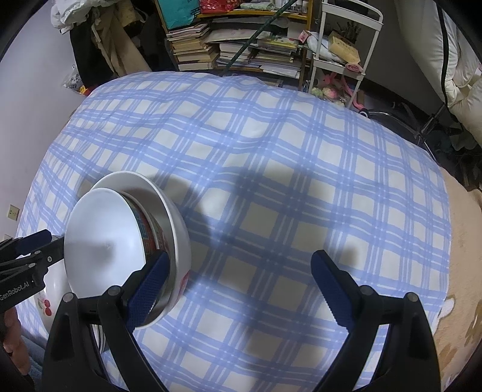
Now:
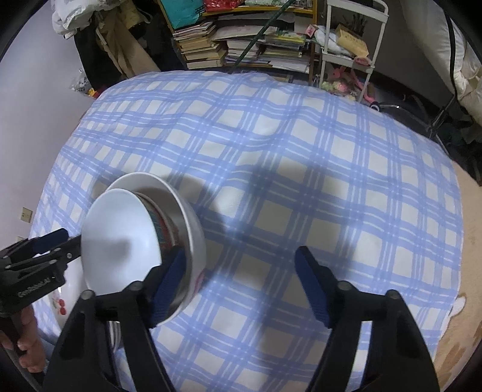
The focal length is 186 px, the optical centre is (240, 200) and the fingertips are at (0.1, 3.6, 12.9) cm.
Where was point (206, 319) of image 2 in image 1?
[192, 322]
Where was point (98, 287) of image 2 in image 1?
[81, 289]
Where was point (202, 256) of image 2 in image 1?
[187, 258]
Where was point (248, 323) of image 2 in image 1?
[234, 326]
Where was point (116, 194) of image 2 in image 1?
[101, 193]
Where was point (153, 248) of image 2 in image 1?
[137, 250]
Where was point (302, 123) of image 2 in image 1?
[290, 127]
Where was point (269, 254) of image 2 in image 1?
[255, 256]
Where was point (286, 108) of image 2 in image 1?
[275, 111]
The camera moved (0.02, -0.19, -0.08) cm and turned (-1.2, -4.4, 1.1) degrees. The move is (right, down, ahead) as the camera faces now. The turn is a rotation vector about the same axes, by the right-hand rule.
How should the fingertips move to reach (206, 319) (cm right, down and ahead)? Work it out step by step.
Match in image 1: (192, 322)
Lens distortion: too large to triangulate
Depth by eye: about 15.4 cm
Right of the camera: about -3.3 cm
Down from the camera: about 11.8 cm
Offset = (right, down, depth) - fingertips = (-3.3, 11.8, 15.4) - (0.1, 3.6, 12.9) = (-3.4, 8.2, 2.5) cm
Between the fingers? no
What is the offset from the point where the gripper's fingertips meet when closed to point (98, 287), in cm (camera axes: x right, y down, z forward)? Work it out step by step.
Match in image 1: (81, 289)
Lens distortion: too large to triangulate
Depth by eye: about 12.8 cm
Right of the camera: about -14.1 cm
Down from the camera: about 8.6 cm
Offset = (right, down, depth) - fingertips = (-14.1, 8.6, 12.8) - (0.1, 3.6, 12.9) = (-14.2, 5.0, -0.1) cm
Between the fingers? no
